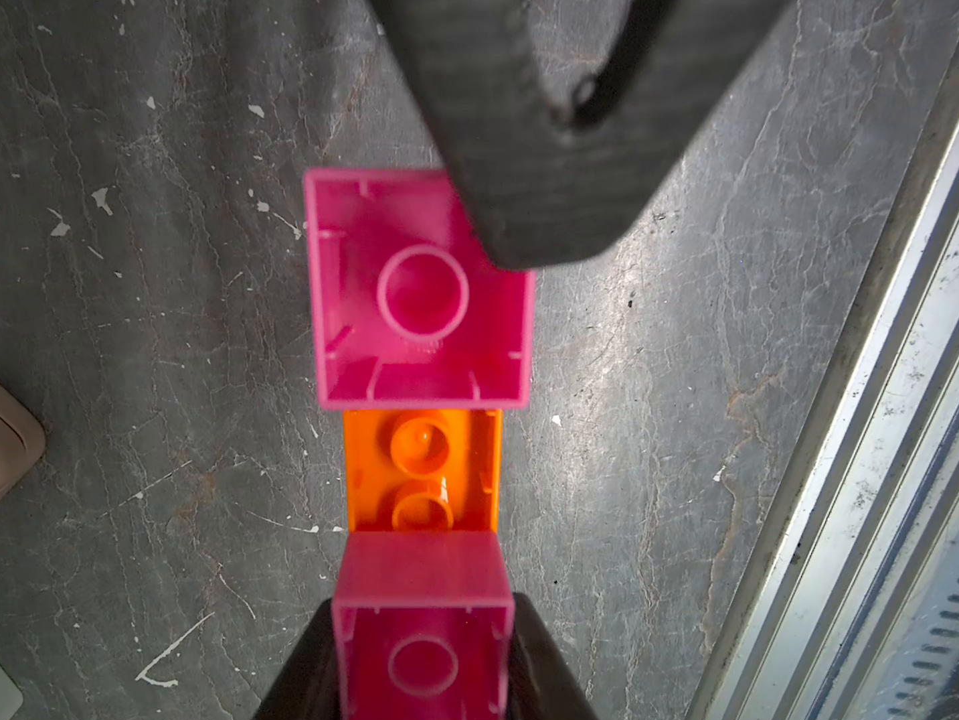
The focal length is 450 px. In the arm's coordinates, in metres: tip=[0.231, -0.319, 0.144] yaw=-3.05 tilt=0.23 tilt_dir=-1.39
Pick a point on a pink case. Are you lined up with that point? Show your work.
Pink case: pixel (422, 604)
Going straight down, the gripper lands at: (423, 628)
Gap right in the picture ≈ -0.001 m
Gap up in the picture ≈ 0.016 m
Picture right, in the arm's axes = (cos(yaw), sin(yaw)) = (cos(-3.05), sin(-3.05)) = (-0.996, -0.091)
Picture up, in the arm's axes = (-sin(yaw), cos(yaw)) = (0.091, -0.996)
Move = gap right × picture right + gap up × picture up = -0.001 × (-0.996, -0.091) + 0.016 × (0.091, -0.996) = (0.002, -0.016) m
New position = tip + move = (0.231, -0.319) + (0.002, -0.016) = (0.233, -0.335) m
Length of the move = √(0.002² + (-0.016)²) = 0.016 m
Lined up (within 0.02 m)? 0.016 < 0.02, so yes
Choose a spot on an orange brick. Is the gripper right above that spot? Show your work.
Orange brick: pixel (422, 459)
Going straight down, the gripper lands at: (423, 628)
Gap right in the picture ≈ -0.001 m
Gap up in the picture ≈ 0.034 m
Picture right, in the arm's axes = (cos(yaw), sin(yaw)) = (cos(-3.05), sin(-3.05)) = (-0.996, -0.091)
Picture up, in the arm's axes = (-sin(yaw), cos(yaw)) = (0.091, -0.996)
Move = gap right × picture right + gap up × picture up = -0.001 × (-0.996, -0.091) + 0.034 × (0.091, -0.996) = (0.004, -0.034) m
New position = tip + move = (0.231, -0.319) + (0.004, -0.034) = (0.235, -0.353) m
Length of the move = √(0.004² + (-0.034)²) = 0.034 m
Lined up (within 0.02 m)? 0.034 ≥ 0.02, so no
